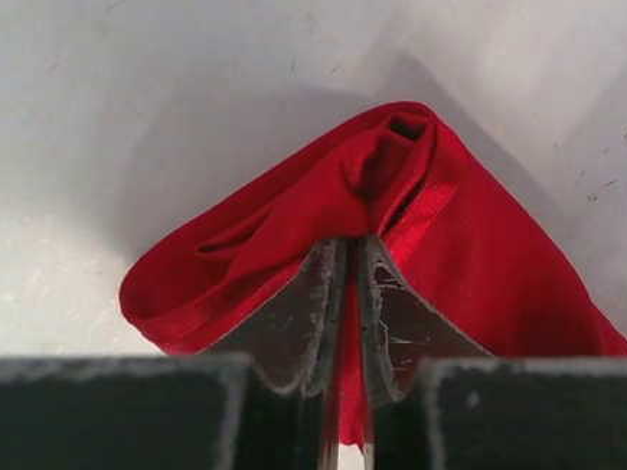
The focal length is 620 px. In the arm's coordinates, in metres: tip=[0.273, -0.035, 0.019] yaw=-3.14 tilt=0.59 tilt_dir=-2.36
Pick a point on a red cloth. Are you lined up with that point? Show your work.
Red cloth: pixel (388, 178)
Where the gripper would land: (332, 222)
Offset right in the image ≈ 0.009 m
Offset up in the image ≈ 0.017 m
Image right, in the arm's axes = (cos(yaw), sin(yaw)) = (cos(-3.14), sin(-3.14)) = (-1.000, -0.002)
Image up, in the arm's axes = (-sin(yaw), cos(yaw)) = (0.002, -1.000)
Move = offset right × image right + offset up × image up = 0.009 × (-1.000, -0.002) + 0.017 × (0.002, -1.000) = (-0.009, -0.017) m
Target = tip + move = (0.273, -0.035) + (-0.009, -0.017) = (0.264, -0.052) m
Distance to move = √((-0.009)² + (-0.017)²) = 0.019 m
Lined up (within 0.02 m)? 0.019 < 0.02, so yes
